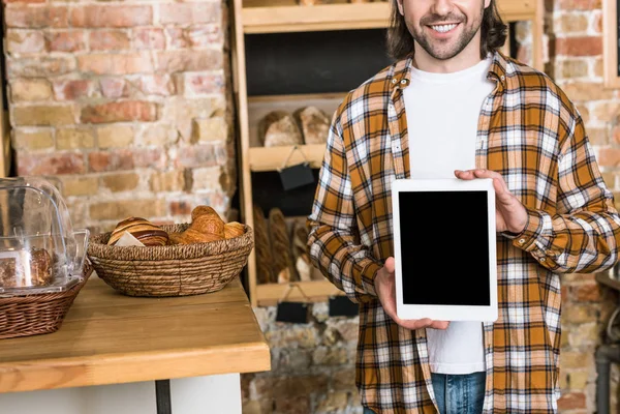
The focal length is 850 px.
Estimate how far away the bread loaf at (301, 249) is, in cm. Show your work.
Edges: (297, 218), (304, 281)
Physical size ≈ 21.4 cm
Apparent size = √((304 − 297)² + (281 − 218)²) = 63 px
Distance from the camera = focal length × physical size ÷ apparent size = 850 × 21.4 ÷ 63 = 288.7 cm
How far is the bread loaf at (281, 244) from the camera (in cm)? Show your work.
Edges: (275, 207), (285, 282)
Physical size ≈ 25.4 cm
Apparent size = √((285 − 275)² + (282 − 207)²) = 76 px
Distance from the camera = focal length × physical size ÷ apparent size = 850 × 25.4 ÷ 76 = 284.1 cm
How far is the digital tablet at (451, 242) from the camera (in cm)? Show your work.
Edges: (444, 179), (444, 320)
Physical size ≈ 23.9 cm
Apparent size = 320 − 179 = 141 px
Distance from the camera = focal length × physical size ÷ apparent size = 850 × 23.9 ÷ 141 = 144.1 cm
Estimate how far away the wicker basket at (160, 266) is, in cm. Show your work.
Edges: (87, 256), (252, 248)
Physical size ≈ 29.4 cm
Apparent size = √((252 − 87)² + (256 − 248)²) = 165 px
Distance from the camera = focal length × physical size ÷ apparent size = 850 × 29.4 ÷ 165 = 151.5 cm
